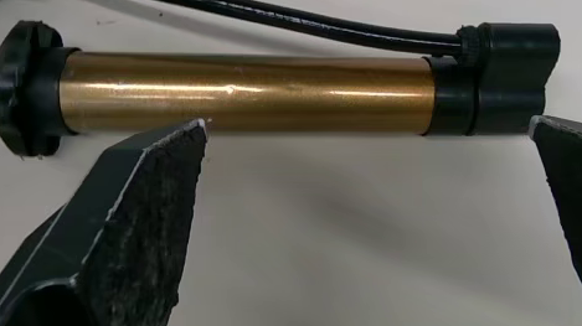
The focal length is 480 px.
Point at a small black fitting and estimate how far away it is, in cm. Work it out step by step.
Position in the image: (31, 56)
Endpoints: (29, 155), (33, 22)
Size in the image = sqrt((33 - 29)^2 + (155 - 22)^2) = 133 px
Real size: about 4.6 cm
Depth = focal length * real size / size in the image = 480 * 4.6 / 133 = 16.6 cm
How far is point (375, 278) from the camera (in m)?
0.133
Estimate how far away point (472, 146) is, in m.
0.177
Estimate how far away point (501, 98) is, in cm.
15.9
